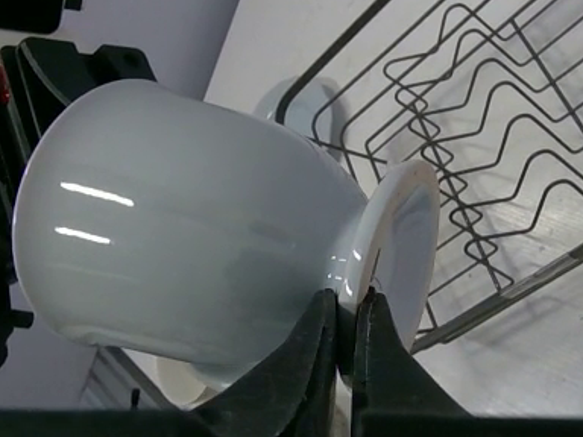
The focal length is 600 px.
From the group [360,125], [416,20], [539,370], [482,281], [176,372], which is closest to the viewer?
[539,370]

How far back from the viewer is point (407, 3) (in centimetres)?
59.1

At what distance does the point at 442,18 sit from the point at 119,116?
455mm

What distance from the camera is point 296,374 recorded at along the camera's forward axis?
0.301 ft

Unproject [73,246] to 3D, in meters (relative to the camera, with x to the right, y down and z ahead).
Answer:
(-0.055, 0.007, 0.161)

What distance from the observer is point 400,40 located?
1.767 ft

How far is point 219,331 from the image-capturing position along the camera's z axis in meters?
0.159

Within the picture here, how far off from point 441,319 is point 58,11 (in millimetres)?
347

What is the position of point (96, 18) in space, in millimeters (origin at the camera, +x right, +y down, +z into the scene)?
(-239, -247, 782)

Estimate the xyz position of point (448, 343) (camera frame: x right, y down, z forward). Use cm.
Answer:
(12.0, 9.6, 44.4)

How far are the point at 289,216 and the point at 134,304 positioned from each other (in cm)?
4.7

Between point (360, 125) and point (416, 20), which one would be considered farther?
point (360, 125)

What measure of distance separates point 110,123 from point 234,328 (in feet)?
0.213

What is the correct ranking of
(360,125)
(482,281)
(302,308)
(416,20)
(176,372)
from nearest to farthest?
(302,308), (482,281), (416,20), (360,125), (176,372)

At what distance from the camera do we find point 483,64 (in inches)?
19.73

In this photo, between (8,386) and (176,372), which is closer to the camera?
(176,372)

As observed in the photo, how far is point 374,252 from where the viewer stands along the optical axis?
140mm

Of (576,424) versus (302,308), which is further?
(302,308)

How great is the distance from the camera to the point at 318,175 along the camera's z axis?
16.2 cm

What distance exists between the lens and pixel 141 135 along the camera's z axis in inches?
6.55

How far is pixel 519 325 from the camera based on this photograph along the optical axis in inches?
16.81

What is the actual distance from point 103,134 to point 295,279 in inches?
2.55

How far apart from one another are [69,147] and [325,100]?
0.485m
